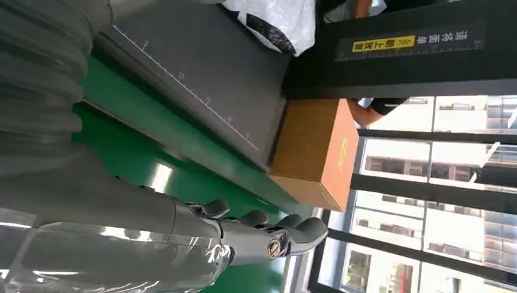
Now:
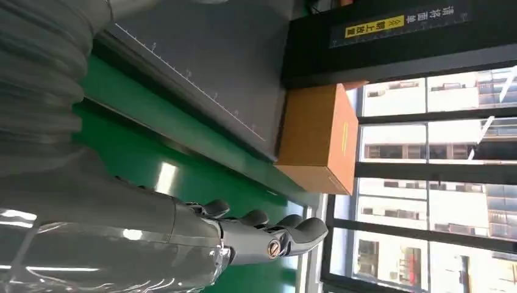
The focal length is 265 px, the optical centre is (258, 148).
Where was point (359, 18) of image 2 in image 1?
[369, 33]
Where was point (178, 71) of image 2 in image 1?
[171, 73]
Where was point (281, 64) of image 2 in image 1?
[284, 72]
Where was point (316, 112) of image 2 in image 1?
[315, 124]
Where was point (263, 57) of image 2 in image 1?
[265, 63]
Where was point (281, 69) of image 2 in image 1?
[284, 78]
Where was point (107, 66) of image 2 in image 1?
[95, 62]
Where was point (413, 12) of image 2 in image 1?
[425, 33]
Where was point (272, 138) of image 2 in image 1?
[267, 147]
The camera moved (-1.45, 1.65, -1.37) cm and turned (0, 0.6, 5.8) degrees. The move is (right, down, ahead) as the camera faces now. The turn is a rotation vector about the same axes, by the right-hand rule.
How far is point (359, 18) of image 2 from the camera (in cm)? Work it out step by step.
In image 1: (369, 33)
Lens distortion: small
Corrected for the turn = (369, 33) rotated by (0, -0.6, -5.8) degrees = (354, 23)
Disparity in x = 354 - 359 = -5 px, too small to triangulate
Estimated depth ≈ 46.8 cm
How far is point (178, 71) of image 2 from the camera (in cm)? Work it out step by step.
In image 1: (171, 73)
Lens distortion: small
Corrected for the turn = (171, 73) rotated by (0, -0.6, -5.8) degrees = (161, 82)
Disparity in x = 161 - 178 = -17 px
Pixels from centre = 161 - 258 = -97 px
Depth = (focal length · move right - pixels from centre · move ahead) / disparity = (265 · (-1.45) - (-97) · (-1.37)) / (-17) = (-384.25 - 132.89) / (-17) = -517.14 / (-17) = 30.4 cm
